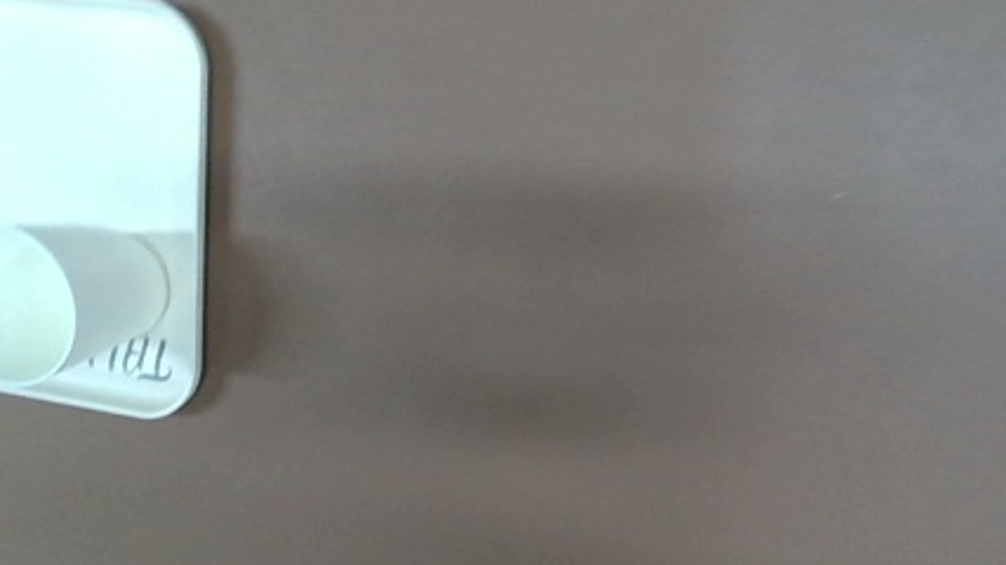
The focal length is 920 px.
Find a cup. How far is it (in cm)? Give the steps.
Pixel: (38, 300)
Endpoints: (55, 227), (55, 373)
Apparent span = 373 - 227 = 146 px
True span ~ 6.8 cm
Distance from the camera = focal length * true span / apparent span = 920 * 6.8 / 146 = 42.8 cm
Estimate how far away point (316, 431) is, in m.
0.492
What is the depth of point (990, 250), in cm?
40.9
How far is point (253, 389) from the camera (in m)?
0.494
